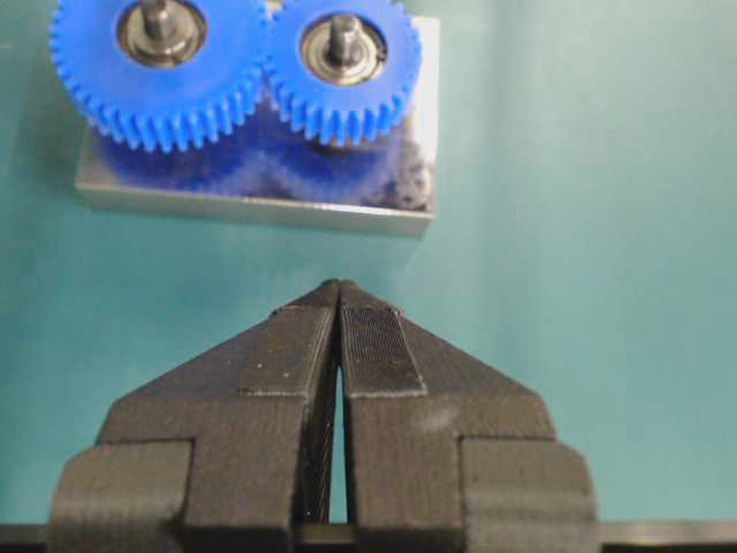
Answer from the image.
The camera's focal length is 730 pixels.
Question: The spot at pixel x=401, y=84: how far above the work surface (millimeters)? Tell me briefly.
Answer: It's 60 millimetres up.

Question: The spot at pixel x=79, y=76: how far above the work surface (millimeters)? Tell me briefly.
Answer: It's 61 millimetres up.

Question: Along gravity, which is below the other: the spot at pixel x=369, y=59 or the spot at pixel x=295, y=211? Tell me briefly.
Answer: The spot at pixel x=295, y=211 is lower.

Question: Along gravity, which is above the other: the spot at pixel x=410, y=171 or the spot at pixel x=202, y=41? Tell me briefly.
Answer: The spot at pixel x=202, y=41 is higher.

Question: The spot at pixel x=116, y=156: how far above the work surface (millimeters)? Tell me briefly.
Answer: Its height is 20 millimetres.

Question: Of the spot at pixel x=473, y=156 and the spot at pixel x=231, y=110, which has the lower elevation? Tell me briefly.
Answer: It's the spot at pixel x=473, y=156.

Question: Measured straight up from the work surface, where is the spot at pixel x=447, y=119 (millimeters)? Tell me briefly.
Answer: Its height is 0 millimetres.

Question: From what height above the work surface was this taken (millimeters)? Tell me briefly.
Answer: The camera is at 291 millimetres.

